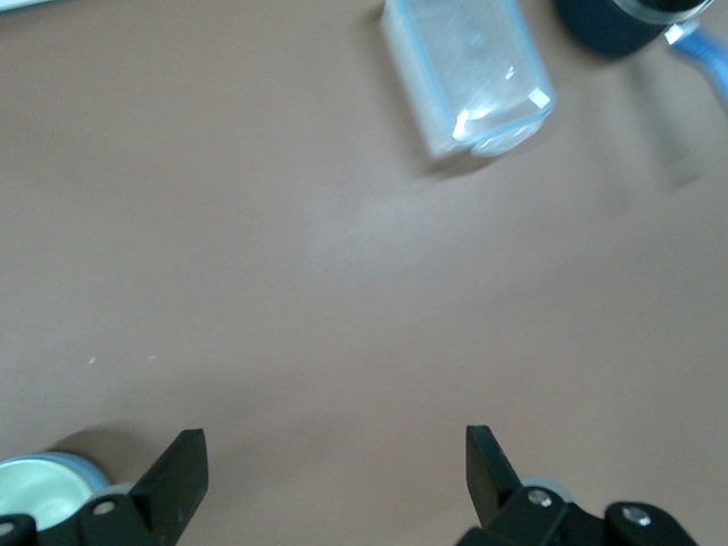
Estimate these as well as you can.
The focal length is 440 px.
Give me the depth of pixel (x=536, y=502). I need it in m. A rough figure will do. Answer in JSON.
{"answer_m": 0.10}
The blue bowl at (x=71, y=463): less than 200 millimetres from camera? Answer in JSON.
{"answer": false}
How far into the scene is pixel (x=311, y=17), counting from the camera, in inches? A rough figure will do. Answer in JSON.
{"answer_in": 20}
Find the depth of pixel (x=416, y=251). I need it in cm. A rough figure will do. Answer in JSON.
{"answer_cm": 51}
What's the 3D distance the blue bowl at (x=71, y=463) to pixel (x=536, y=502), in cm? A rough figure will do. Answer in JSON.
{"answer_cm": 45}
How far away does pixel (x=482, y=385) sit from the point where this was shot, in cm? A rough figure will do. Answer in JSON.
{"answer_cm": 51}
